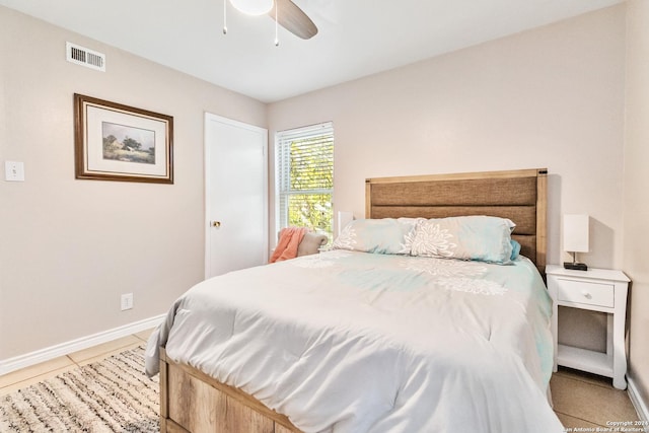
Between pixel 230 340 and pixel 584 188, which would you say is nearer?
pixel 230 340

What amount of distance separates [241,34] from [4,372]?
2913 mm

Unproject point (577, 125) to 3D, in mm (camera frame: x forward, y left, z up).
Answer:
(2242, -1832, 661)

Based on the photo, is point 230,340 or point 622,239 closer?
point 230,340

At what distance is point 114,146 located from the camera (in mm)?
2605

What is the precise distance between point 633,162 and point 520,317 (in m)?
1.60

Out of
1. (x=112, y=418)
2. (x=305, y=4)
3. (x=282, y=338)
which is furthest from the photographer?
(x=305, y=4)

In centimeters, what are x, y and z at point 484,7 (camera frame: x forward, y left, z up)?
(212, -109, 143)

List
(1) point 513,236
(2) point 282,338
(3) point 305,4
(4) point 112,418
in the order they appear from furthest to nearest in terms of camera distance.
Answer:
(1) point 513,236 > (3) point 305,4 > (4) point 112,418 > (2) point 282,338

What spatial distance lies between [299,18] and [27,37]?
2003mm

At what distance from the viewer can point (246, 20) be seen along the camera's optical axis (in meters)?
2.25

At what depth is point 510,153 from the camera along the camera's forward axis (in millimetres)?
2496

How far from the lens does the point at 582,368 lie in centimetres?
200

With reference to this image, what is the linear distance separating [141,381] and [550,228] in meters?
3.07

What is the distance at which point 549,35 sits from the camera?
2328 mm

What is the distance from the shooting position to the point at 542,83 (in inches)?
93.0

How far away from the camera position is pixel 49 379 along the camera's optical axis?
2.01 m

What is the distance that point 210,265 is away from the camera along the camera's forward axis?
11.2 ft

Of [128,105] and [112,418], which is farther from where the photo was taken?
[128,105]

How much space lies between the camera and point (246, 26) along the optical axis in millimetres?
2330

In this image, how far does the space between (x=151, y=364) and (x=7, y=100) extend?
81.0 inches

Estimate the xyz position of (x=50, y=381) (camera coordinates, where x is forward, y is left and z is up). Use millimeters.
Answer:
(1984, 1758, -1060)

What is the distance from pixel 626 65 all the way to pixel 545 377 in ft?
7.33
